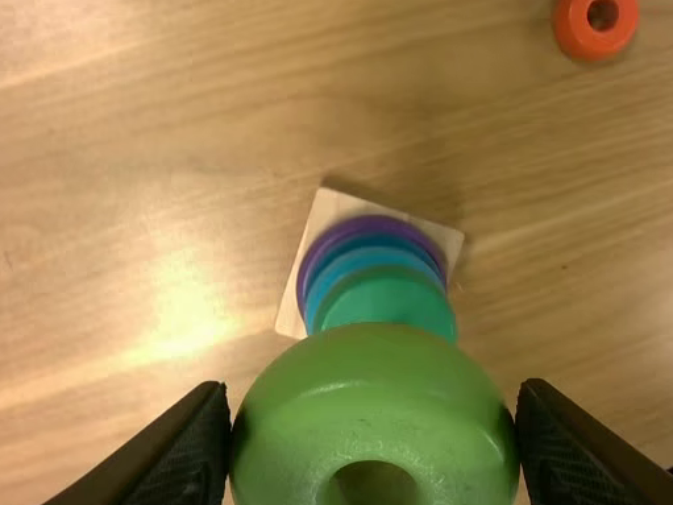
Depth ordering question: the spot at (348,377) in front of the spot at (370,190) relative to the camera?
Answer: Yep
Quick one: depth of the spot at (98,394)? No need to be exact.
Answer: Around 12 inches
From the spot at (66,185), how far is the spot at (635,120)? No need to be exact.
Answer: Around 13 inches
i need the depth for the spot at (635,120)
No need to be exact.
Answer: Around 11 inches
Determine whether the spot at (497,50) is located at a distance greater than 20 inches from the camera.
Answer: Nope
